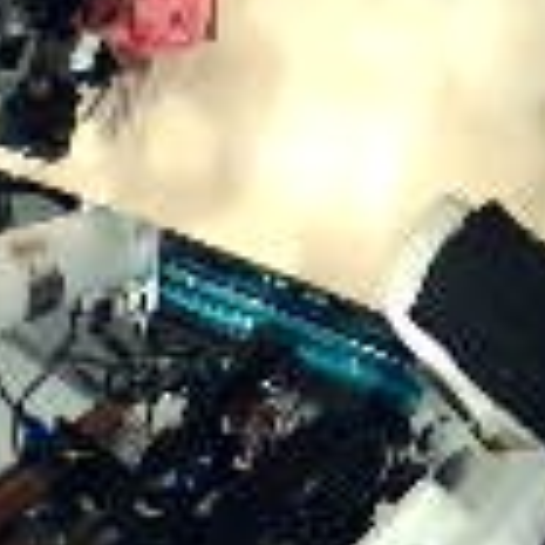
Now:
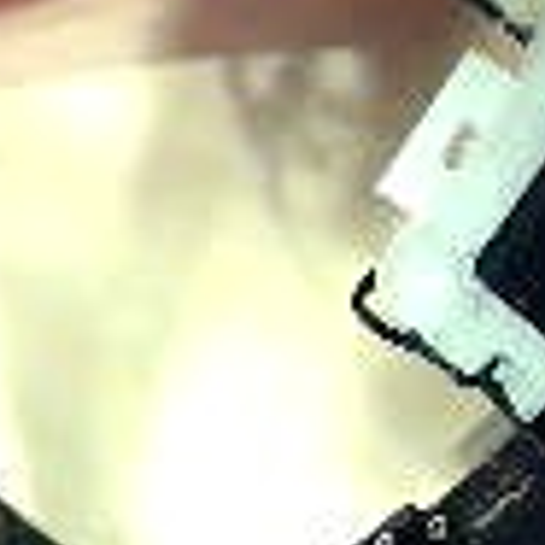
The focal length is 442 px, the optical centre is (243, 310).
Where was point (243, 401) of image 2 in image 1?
[455, 76]
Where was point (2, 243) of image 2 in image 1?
[319, 41]
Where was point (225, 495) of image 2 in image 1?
[450, 143]
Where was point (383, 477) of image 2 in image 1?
[525, 96]
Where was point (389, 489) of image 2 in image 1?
[529, 102]
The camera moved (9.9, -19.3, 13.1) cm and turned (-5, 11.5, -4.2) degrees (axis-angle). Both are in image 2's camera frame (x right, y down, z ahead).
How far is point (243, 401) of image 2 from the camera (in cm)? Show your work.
Same point in image 1: (455, 76)
Lens distortion: too large to triangulate
Depth by eye ~ 12.9 cm
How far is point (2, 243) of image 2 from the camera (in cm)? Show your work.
Same point in image 1: (319, 41)
Lens distortion: too large to triangulate
Depth by eye ~ 14.4 cm
